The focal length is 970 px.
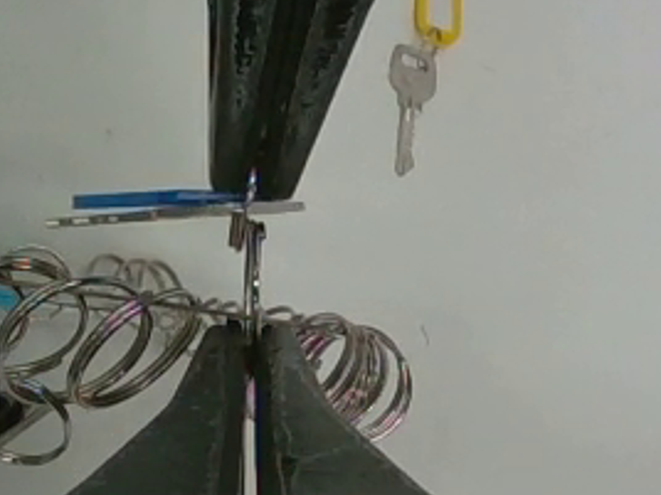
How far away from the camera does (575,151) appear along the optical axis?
46.7cm

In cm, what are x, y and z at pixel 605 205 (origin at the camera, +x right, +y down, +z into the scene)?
(13.4, -2.1, 48.1)

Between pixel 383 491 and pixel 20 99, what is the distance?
227mm

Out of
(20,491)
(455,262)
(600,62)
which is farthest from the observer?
(600,62)

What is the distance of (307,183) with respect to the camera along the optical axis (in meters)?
0.354

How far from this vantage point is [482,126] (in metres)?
0.420

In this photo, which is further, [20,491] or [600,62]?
[600,62]

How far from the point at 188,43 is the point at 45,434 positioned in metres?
0.135

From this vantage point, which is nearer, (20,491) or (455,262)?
(20,491)

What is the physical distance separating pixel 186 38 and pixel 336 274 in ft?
0.340

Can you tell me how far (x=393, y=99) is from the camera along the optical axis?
38.5 cm

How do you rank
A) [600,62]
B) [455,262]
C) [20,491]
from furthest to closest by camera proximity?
[600,62] > [455,262] > [20,491]

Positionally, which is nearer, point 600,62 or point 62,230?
point 62,230

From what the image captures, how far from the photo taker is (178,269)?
0.316 metres

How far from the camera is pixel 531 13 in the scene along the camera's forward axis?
17.60 inches

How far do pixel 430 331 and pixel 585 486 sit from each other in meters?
0.130

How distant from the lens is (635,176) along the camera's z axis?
500mm

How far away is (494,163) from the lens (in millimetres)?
426

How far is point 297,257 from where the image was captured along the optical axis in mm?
349

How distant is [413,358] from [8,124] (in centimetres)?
18.6

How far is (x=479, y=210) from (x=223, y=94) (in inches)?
11.87

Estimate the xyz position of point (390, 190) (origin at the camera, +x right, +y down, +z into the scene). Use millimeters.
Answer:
(23, -22, 382)

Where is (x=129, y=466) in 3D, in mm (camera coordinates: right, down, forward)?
(-19, 21, 89)
